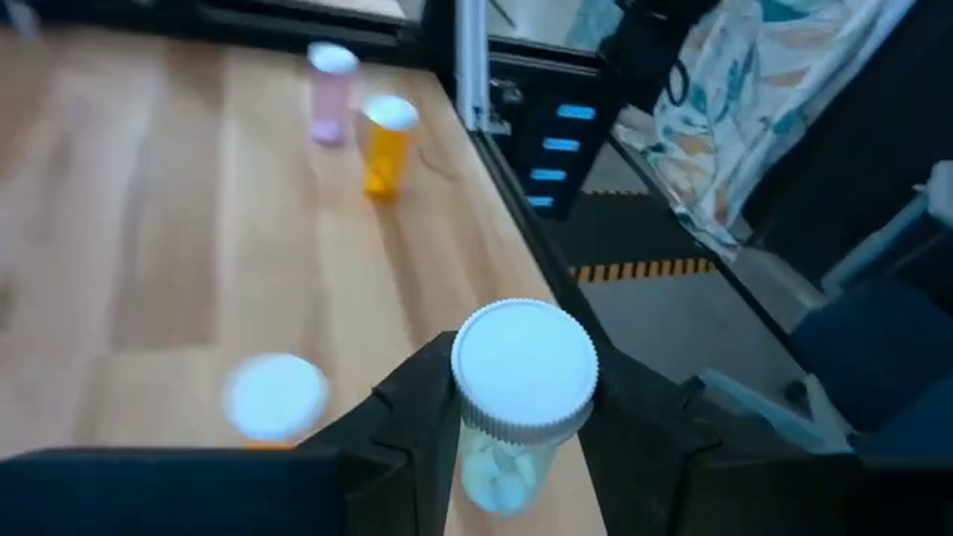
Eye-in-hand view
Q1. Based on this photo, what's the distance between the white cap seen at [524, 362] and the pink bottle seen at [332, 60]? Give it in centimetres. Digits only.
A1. 28.6

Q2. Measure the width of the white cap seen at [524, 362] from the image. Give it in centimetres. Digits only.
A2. 2.6

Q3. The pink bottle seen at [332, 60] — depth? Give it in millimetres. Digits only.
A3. 307

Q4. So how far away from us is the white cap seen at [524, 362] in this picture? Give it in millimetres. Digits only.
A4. 87

